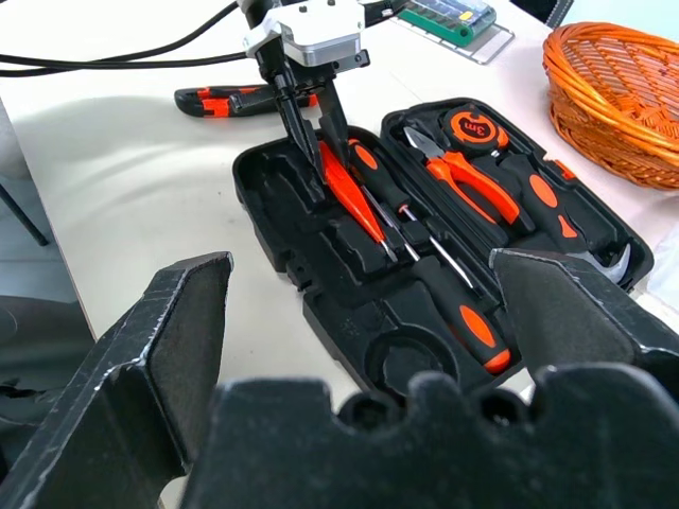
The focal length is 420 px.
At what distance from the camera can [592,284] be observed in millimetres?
69

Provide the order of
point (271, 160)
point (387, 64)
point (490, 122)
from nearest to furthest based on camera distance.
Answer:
point (271, 160) < point (490, 122) < point (387, 64)

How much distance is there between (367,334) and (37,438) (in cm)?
21.5

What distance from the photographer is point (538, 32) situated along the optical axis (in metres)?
0.630

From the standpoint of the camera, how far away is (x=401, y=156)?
357 millimetres

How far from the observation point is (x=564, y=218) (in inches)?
13.53

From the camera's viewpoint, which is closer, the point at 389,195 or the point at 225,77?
the point at 389,195

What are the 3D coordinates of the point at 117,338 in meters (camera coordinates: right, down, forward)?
(-0.032, 0.013, 0.061)

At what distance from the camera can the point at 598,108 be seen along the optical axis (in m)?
0.374

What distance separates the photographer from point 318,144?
1.050 ft

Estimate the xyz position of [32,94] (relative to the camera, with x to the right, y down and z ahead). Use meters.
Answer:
(-0.264, -0.137, 0.363)

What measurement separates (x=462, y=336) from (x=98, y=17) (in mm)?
497

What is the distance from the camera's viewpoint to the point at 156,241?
0.294m

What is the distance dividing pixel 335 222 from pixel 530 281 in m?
0.229

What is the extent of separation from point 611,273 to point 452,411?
0.335m

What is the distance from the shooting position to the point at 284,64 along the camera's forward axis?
274mm

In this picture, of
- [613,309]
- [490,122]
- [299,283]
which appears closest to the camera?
[613,309]

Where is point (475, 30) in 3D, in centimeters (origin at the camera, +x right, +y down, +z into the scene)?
(18.7, -29.3, 55.3)

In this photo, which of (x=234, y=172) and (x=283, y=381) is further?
(x=234, y=172)

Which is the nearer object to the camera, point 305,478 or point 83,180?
point 305,478

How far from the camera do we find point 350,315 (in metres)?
0.264

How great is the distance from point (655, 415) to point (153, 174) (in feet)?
1.131

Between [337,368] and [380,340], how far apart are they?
0.103 feet
